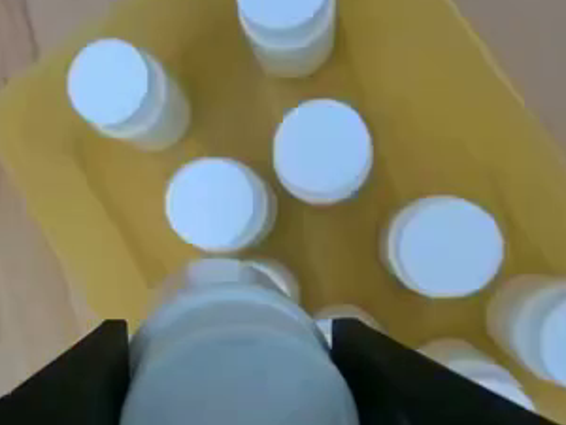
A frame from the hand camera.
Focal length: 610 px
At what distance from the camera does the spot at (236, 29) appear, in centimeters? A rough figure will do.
32
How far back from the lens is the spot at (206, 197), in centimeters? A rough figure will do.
24
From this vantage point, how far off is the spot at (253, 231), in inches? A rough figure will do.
10
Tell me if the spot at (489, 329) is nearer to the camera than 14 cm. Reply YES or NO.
NO
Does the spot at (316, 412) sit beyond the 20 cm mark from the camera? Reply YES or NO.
NO
